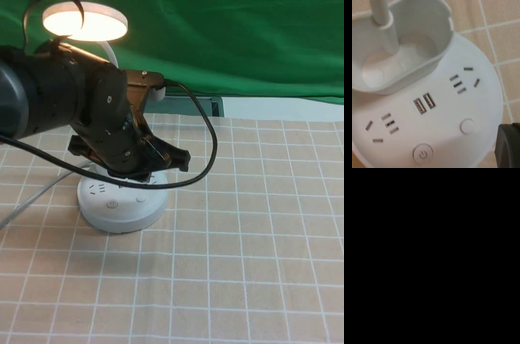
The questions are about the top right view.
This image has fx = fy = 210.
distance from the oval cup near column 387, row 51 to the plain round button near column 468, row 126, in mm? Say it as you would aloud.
eighty-three millimetres

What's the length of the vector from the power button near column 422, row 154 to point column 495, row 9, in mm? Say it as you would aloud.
one hundred fifty millimetres

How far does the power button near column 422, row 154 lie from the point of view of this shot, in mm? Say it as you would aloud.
one hundred fifty-four millimetres

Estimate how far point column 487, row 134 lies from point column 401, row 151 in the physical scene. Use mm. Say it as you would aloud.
sixty-six millimetres

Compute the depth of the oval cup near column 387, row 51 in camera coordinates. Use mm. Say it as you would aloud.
one hundred fifty-eight millimetres

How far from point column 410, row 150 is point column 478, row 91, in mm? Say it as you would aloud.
sixty-nine millimetres

